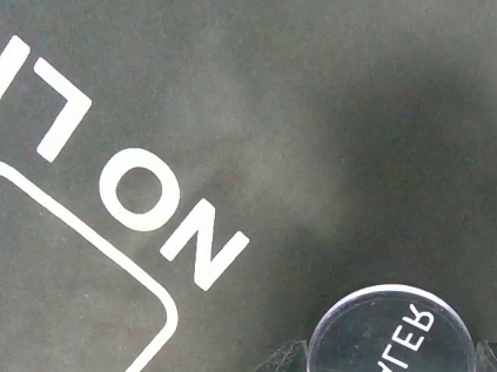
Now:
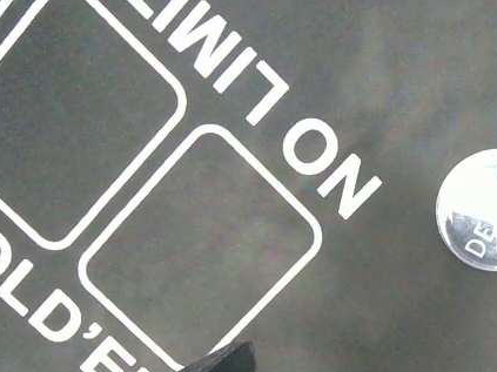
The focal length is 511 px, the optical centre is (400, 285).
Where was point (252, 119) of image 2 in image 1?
[46, 151]
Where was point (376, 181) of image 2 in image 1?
[241, 238]
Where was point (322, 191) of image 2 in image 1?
[167, 253]
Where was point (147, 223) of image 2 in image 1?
out of view
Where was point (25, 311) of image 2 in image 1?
out of view
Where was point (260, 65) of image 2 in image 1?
[39, 67]
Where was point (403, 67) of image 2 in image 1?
[262, 66]
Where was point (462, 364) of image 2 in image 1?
out of view
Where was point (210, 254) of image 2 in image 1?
[32, 334]
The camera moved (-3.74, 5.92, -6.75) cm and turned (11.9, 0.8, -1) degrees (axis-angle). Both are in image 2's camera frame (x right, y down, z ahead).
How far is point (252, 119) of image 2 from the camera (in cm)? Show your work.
Same point in image 1: (46, 151)
Lens distortion: too large to triangulate
Depth ≈ 20.9 cm
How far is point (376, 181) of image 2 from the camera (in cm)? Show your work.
Same point in image 1: (241, 238)
Lens distortion: small
With the camera's turn undone = (241, 238) rotated by (-11.9, -0.8, 1) degrees = (233, 342)
Shift in y = 342 - 181 = 161 px
Pixels from centre = 342 - 285 = 57 px
Depth = (focal length × move down - pixels from centre × move ahead) / shift = (511 × 5.92 - 57 × (-6.75)) / 161 = (3025.12 - (-384.75)) / 161 = 3409.87 / 161 = 21.2 cm
